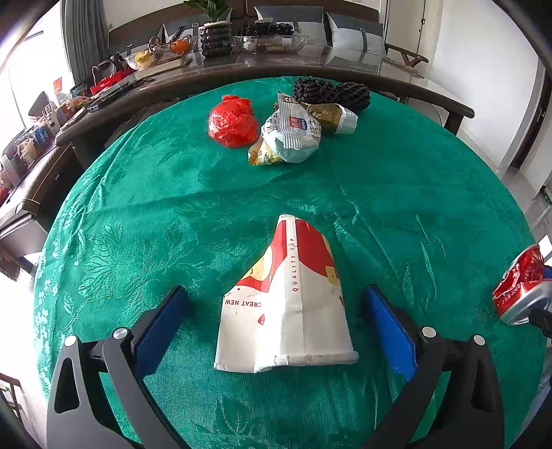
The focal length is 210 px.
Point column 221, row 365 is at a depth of 0.076 meters.
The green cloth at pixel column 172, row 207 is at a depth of 0.146 meters.
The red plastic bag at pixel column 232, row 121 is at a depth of 0.173 meters.
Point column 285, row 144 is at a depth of 0.137 meters.
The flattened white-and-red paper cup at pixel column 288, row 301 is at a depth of 0.080 meters.
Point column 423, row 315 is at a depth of 0.098 meters.
